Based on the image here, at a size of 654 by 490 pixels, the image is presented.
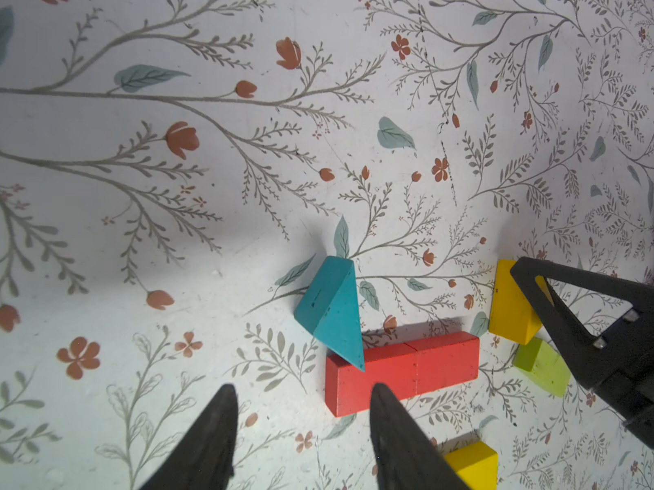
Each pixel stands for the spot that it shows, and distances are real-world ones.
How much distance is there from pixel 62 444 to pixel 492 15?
1.192 feet

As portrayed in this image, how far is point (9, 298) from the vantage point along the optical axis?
10.4 cm

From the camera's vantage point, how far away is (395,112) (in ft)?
0.600

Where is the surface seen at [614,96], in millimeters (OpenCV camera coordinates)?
(293, -143, 303)

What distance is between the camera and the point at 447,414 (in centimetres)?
22.3

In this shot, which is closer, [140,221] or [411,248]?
[140,221]

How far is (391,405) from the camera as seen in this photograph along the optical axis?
0.082m

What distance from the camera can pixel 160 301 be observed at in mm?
130

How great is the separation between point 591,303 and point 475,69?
26.3 cm

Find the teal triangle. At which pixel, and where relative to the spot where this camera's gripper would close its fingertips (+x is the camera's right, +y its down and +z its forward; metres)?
(331, 308), offset (0.008, -0.020, 0.043)

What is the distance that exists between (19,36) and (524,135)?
32.1 cm

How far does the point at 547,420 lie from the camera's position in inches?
11.29

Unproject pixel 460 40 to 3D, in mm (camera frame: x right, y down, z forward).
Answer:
(95, -139, 204)

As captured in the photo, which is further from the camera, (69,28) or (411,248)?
(411,248)

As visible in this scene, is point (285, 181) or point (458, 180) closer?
point (285, 181)

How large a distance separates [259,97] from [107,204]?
0.089 metres

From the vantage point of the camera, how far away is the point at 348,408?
0.165 metres

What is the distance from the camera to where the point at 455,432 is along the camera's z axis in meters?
0.229
